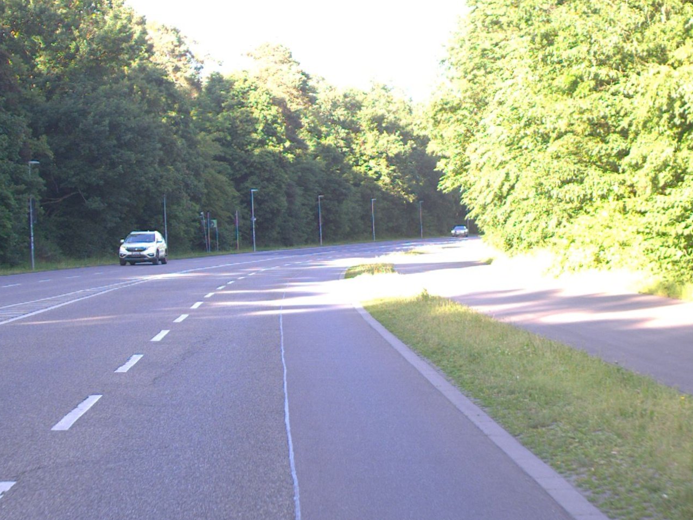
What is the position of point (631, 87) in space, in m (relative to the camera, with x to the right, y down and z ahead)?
(6.90, -4.16, 45.33)

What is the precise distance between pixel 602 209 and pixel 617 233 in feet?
22.0

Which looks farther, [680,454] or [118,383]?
[118,383]

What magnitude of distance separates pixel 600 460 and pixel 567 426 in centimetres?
208

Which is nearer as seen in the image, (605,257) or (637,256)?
(637,256)

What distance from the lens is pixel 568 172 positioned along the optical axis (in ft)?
167

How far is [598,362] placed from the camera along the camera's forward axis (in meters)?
20.1

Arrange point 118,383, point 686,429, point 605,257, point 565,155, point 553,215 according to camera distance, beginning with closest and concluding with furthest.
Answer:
point 686,429
point 118,383
point 605,257
point 565,155
point 553,215

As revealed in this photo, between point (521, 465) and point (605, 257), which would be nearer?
point (521, 465)

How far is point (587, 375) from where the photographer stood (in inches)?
736

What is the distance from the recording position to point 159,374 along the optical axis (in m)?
19.8

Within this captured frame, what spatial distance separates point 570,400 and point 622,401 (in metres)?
0.52

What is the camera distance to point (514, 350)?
2272cm

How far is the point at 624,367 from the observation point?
19152 mm

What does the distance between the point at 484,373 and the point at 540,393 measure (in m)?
2.55

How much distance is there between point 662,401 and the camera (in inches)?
626

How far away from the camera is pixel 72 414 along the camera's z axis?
15.6 m

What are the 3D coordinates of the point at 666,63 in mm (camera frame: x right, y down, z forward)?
(8294, -5069, 48516)

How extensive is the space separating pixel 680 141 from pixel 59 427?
33907 mm

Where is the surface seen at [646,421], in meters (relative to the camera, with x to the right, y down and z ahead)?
(2.32, 1.24, 14.50)

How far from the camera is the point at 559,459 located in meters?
12.8

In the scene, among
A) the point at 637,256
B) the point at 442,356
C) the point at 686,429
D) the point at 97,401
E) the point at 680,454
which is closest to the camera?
the point at 680,454

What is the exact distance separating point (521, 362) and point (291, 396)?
3911 millimetres
